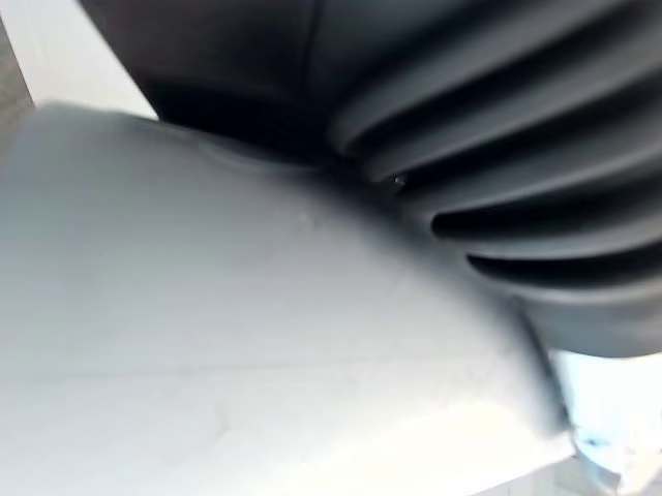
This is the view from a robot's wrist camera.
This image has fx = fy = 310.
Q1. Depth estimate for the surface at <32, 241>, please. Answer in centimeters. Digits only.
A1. 5.2

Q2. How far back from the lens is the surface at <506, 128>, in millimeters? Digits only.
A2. 48

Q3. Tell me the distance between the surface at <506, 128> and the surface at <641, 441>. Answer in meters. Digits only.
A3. 0.090

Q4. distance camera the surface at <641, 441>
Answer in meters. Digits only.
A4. 0.080

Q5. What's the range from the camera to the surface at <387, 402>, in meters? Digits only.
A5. 0.067

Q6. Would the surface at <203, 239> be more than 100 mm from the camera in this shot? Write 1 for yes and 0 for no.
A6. 0

